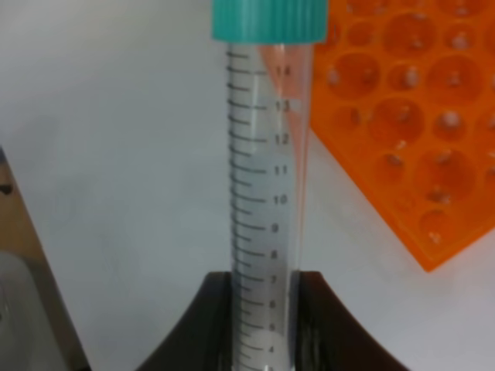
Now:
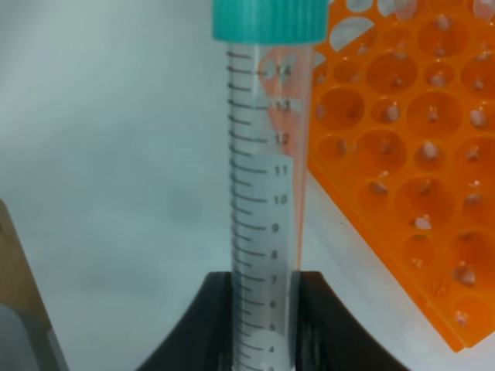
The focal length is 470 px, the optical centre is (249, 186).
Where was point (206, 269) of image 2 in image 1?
[191, 202]
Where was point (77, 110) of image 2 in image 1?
[67, 51]
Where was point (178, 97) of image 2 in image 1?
[165, 35]
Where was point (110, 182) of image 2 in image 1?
[99, 120]
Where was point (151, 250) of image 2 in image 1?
[140, 186]
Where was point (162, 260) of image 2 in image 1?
[149, 194]
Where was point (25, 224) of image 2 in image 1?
[19, 163]
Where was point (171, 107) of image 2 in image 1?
[158, 45]
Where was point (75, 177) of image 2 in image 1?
[66, 117]
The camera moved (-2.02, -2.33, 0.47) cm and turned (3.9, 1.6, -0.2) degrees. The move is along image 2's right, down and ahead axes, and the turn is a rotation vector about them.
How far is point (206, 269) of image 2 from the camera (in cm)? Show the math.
In image 1: (191, 202)
Lens distortion: small
With the camera's turn undone = (191, 202) rotated by (-3.9, -1.6, 0.2) degrees = (177, 234)
Parallax in y = 234 - 269 = -35 px
Pixels from centre = 234 - 186 = 48 px
Depth = (focal length · move down - pixels from centre · move ahead) / parallax = (470 · (-2.33) - 48 · 0.47) / (-35) = (-1095.1 - 22.56) / (-35) = -1117.66 / (-35) = 31.9 cm
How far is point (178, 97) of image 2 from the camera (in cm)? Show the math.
In image 1: (165, 35)
Lens distortion: small
With the camera's turn undone = (165, 35) rotated by (-3.9, -1.6, 0.2) degrees = (154, 69)
Parallax in y = 69 - 97 = -28 px
Pixels from centre = 69 - 186 = -117 px
Depth = (focal length · move down - pixels from centre · move ahead) / parallax = (470 · (-2.33) - (-117) · 0.47) / (-28) = (-1095.1 - (-54.99)) / (-28) = -1040.11 / (-28) = 37.1 cm
